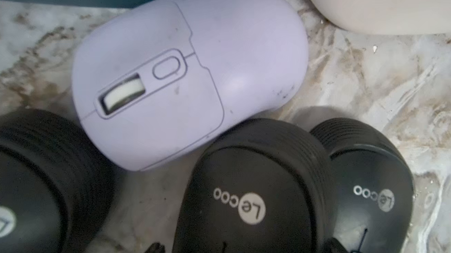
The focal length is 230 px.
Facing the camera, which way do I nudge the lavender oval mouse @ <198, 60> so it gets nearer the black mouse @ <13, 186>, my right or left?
right

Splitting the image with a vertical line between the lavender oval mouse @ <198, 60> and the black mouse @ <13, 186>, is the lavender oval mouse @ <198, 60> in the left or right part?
right

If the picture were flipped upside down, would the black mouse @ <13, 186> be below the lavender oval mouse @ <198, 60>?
no

